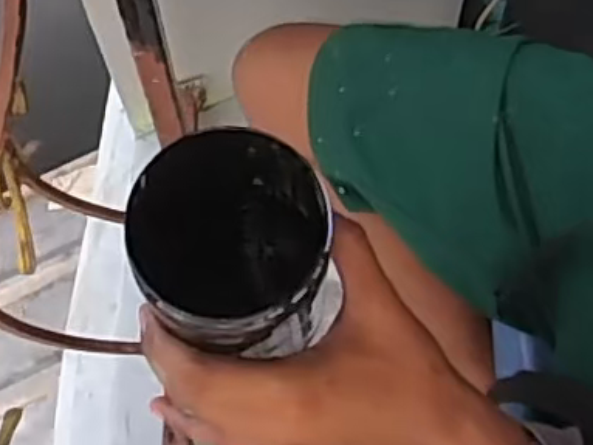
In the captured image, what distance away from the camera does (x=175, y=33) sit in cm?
102.1

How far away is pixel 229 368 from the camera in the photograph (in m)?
0.397

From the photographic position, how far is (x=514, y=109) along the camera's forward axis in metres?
0.597

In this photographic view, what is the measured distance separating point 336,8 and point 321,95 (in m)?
0.420

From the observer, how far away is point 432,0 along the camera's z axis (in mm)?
1102

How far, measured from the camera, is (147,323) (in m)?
0.409

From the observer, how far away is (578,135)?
578 millimetres

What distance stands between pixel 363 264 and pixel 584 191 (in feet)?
0.696

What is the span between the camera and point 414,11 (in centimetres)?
110.9

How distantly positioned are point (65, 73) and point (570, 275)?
1459mm

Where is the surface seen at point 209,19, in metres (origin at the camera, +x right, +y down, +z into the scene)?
(-0.104, -0.244, 1.024)

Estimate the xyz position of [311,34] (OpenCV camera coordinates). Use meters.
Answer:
(0.013, -0.161, 0.731)

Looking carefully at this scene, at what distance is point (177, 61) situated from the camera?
105.0cm

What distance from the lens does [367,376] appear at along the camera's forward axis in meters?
0.412

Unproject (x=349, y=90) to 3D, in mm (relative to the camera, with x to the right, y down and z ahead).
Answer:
(41, -103, 664)

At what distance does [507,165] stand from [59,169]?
1.891 meters
